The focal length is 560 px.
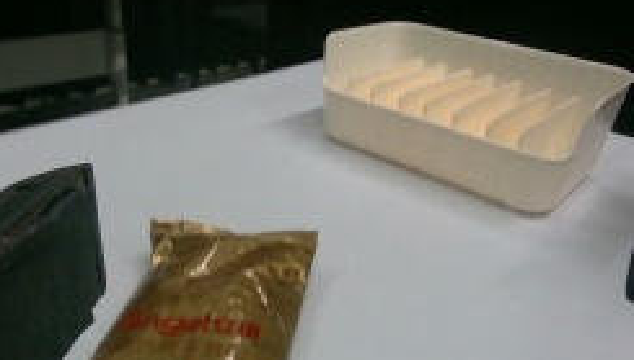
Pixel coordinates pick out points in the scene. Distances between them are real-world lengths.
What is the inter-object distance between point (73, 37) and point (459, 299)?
1830mm

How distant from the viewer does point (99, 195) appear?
39.9 centimetres

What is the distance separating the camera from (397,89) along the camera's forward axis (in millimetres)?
486

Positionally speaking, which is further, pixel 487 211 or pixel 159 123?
pixel 159 123

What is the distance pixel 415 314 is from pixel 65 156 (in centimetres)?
30.7

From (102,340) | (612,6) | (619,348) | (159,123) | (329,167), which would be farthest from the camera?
(612,6)

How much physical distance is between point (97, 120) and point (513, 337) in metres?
0.410

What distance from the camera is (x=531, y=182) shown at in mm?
401

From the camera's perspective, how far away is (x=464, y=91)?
480mm

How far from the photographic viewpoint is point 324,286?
1.069 feet

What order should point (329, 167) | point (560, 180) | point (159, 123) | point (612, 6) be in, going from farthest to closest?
1. point (612, 6)
2. point (159, 123)
3. point (329, 167)
4. point (560, 180)

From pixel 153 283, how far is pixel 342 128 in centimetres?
26.2

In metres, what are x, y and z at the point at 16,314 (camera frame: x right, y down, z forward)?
(-0.036, 0.016, 0.068)

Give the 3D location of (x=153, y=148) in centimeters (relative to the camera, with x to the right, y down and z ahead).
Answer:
(-13.9, -2.6, 47.7)

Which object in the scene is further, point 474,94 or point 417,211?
point 474,94

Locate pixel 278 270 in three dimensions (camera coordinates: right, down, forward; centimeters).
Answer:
(-2.0, 4.7, 29.3)

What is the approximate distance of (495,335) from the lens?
11.75 inches

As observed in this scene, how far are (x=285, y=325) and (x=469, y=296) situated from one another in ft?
0.388

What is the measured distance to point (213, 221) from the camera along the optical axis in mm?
380

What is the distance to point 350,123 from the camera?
19.31 inches

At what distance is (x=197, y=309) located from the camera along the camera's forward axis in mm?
258

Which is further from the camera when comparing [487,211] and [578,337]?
[487,211]

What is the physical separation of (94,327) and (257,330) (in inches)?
3.57
